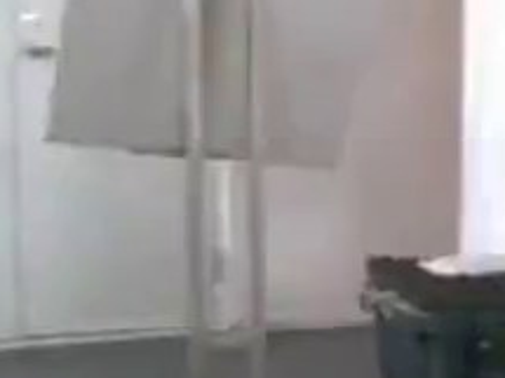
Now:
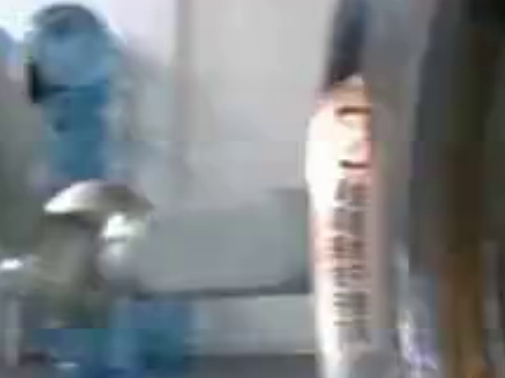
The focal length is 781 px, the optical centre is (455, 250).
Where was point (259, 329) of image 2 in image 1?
out of view
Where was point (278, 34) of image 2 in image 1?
out of view
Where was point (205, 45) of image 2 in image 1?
out of view
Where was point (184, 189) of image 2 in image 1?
out of view
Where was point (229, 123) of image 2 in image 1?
out of view
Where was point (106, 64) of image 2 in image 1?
out of view
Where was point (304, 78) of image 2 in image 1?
out of view
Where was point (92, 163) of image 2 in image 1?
out of view
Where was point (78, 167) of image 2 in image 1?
out of view
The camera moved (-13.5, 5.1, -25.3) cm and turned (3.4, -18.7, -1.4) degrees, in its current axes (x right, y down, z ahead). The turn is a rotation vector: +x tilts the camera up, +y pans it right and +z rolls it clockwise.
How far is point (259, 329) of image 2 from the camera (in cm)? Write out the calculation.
In image 1: out of view, so can't triangulate
Estimated depth ~ 302.5 cm
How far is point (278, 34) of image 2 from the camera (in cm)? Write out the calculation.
In image 1: out of view, so can't triangulate
Estimated depth ~ 299.8 cm
